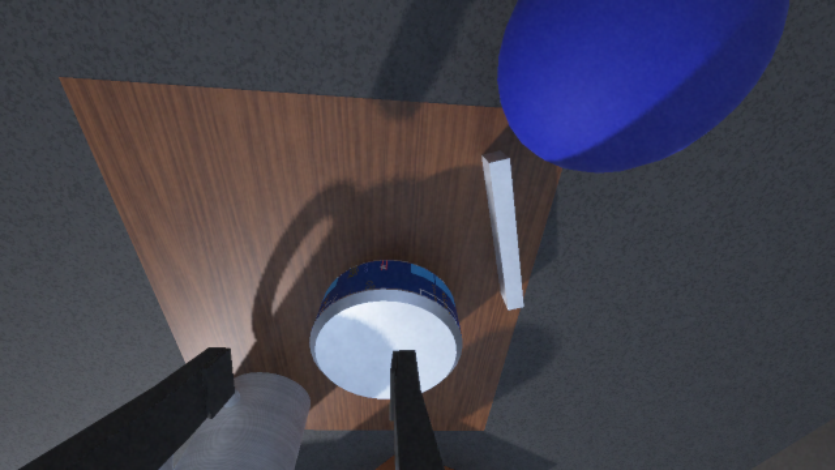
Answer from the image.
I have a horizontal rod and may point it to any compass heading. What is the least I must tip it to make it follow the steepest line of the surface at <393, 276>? Roughly 90 degrees.
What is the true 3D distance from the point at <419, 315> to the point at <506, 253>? Roughly 5.6cm.
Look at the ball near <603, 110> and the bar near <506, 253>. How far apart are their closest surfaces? Roughly 1.2cm.
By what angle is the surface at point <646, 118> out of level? Roughly 23 degrees.
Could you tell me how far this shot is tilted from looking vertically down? Roughly 28 degrees.
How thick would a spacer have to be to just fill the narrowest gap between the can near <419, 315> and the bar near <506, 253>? Roughly 3.0cm.
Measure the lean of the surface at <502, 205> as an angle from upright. Roughly 89 degrees.
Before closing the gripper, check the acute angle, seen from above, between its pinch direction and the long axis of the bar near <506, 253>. Roughly 75 degrees.
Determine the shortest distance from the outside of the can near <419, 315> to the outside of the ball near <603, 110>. Roughly 8.3cm.
